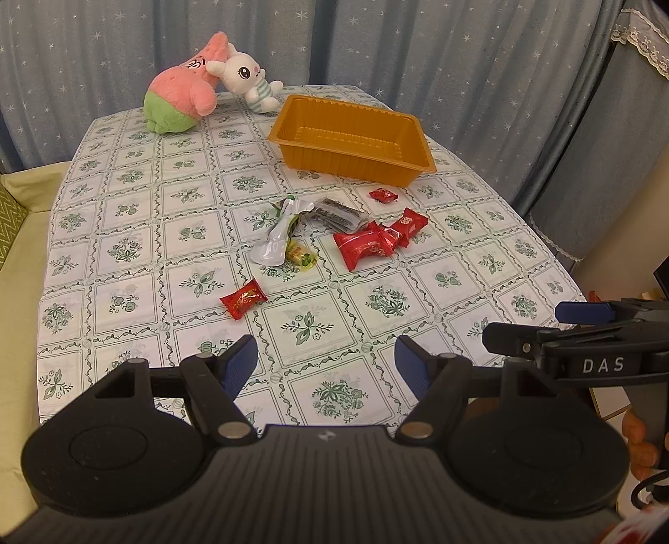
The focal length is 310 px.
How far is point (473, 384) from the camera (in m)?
0.082
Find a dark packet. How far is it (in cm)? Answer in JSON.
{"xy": [337, 214], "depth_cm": 41.8}
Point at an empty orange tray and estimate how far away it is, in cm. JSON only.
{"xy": [412, 138], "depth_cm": 56.9}
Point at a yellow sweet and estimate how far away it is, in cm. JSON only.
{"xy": [302, 256], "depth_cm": 38.3}
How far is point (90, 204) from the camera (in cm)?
40.1
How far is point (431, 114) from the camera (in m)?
1.018
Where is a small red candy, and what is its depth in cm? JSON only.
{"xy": [384, 195], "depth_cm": 48.1}
